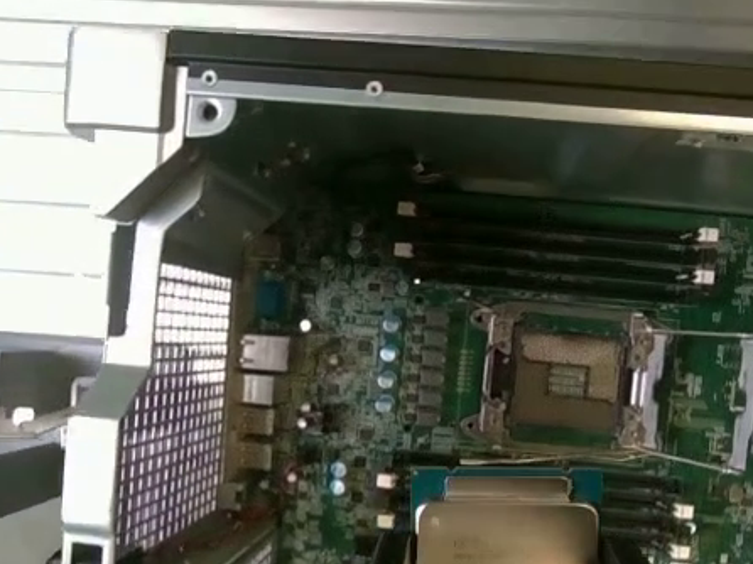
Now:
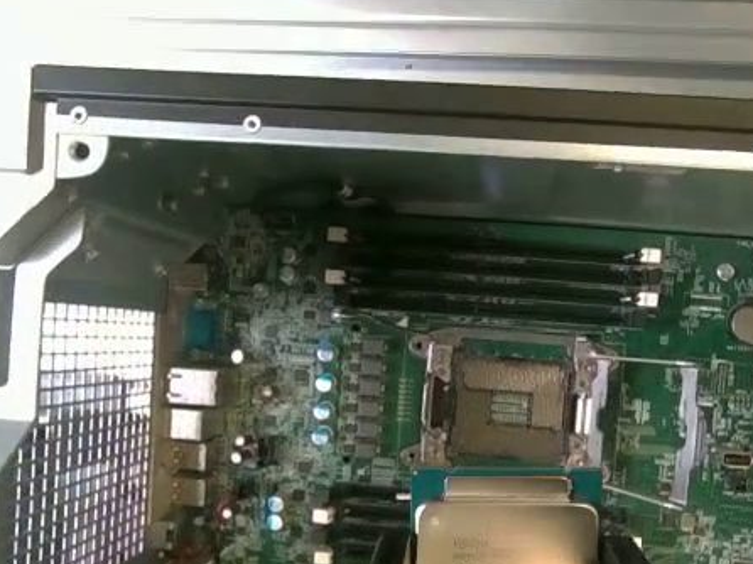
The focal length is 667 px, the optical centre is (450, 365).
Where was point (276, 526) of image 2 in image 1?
[338, 490]
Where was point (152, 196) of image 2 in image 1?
[251, 163]
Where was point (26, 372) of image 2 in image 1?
[143, 324]
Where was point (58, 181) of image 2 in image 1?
[186, 140]
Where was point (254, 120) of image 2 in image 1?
[376, 85]
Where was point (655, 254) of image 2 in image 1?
[713, 233]
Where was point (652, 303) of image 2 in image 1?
[708, 280]
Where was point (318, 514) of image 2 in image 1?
[382, 478]
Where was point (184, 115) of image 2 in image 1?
[310, 80]
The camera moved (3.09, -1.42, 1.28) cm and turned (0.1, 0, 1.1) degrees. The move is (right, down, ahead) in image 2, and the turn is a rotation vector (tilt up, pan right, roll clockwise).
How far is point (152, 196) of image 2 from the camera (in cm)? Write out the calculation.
In image 1: (251, 163)
Lens distortion: small
With the camera's turn undone = (251, 163) rotated by (-0.1, 0, -1.1) degrees = (247, 168)
Shift in x = 247 - 152 = 95 px
Pixels from centre = 247 - 450 = -203 px
Depth = (focal length * move right - pixels from centre * move ahead) / shift = (667 * 3.09 - (-203) * 1.28) / 95 = (2061.03 - (-259.84)) / 95 = 2320.87 / 95 = 24.4 cm
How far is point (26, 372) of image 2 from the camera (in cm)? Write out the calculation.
In image 1: (143, 324)
Lens distortion: small
With the camera's turn undone = (143, 324) rotated by (-0.1, 0, -1.1) degrees = (142, 331)
Shift in x = 142 - 26 = 116 px
Pixels from centre = 142 - 450 = -308 px
Depth = (focal length * move right - pixels from centre * move ahead) / shift = (667 * 3.09 - (-308) * 1.28) / 116 = (2061.03 - (-394.24)) / 116 = 2455.27 / 116 = 21.2 cm
